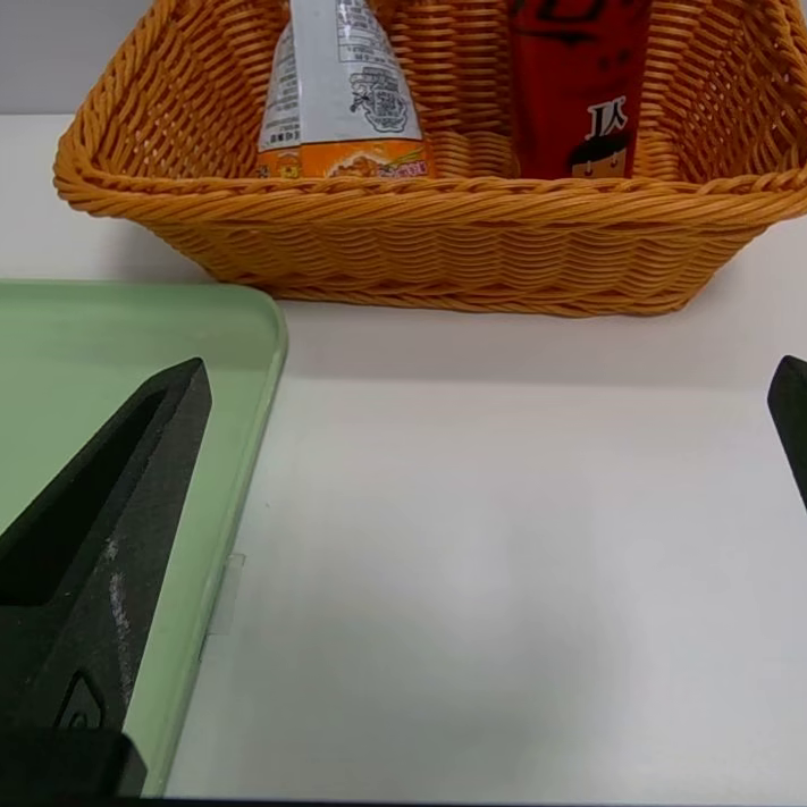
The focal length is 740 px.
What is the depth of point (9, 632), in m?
0.072
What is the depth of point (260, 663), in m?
0.247
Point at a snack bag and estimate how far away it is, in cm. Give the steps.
Position in the image: (339, 123)
Edge pixels: (268, 89), (408, 89)
Apparent size = 408 - 268 = 140 px
Actual size ≈ 5.9 cm
Distance from the camera = focal length · actual size / apparent size = 740 · 5.9 / 140 = 31.2 cm
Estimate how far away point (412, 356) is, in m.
0.327
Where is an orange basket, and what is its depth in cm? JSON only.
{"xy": [470, 240], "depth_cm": 27.9}
